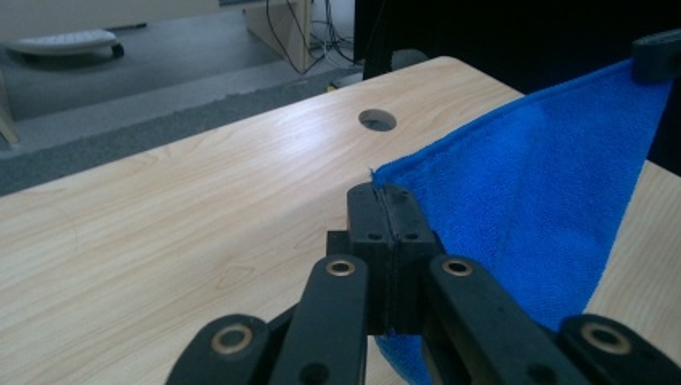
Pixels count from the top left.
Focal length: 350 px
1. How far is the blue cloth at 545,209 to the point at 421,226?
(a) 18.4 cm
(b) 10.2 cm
a
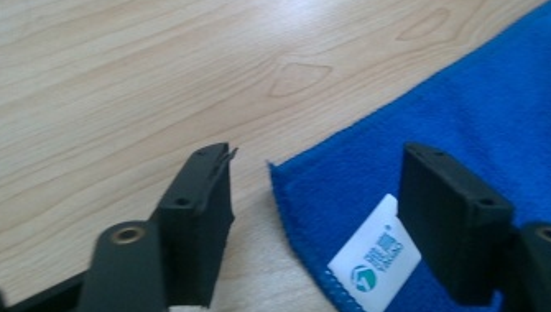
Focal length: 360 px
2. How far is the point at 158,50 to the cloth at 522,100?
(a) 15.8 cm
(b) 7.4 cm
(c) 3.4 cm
a
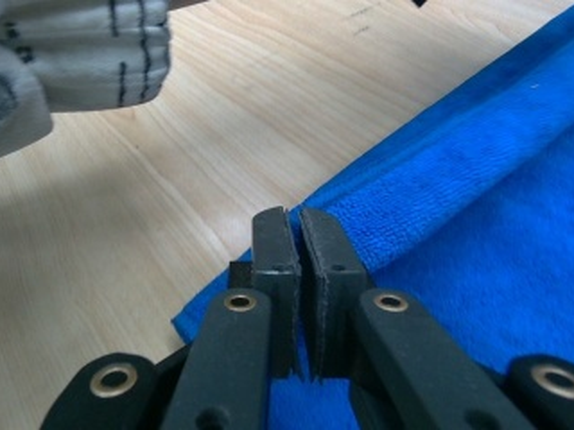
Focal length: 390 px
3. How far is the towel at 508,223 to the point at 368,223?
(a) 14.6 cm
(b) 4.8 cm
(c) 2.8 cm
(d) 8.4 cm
d
